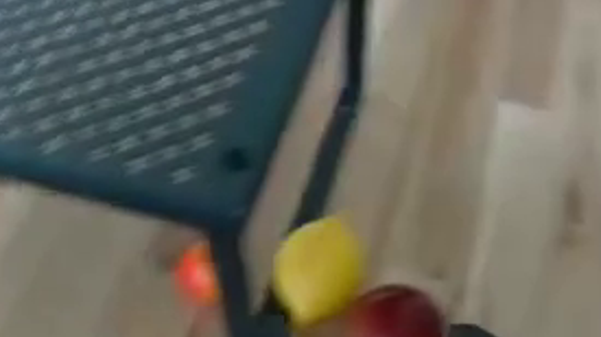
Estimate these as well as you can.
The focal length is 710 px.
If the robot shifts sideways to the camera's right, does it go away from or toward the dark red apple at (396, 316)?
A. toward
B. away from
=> A.
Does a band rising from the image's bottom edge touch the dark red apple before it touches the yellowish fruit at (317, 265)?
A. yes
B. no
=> A.
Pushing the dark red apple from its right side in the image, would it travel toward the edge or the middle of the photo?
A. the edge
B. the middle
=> B.
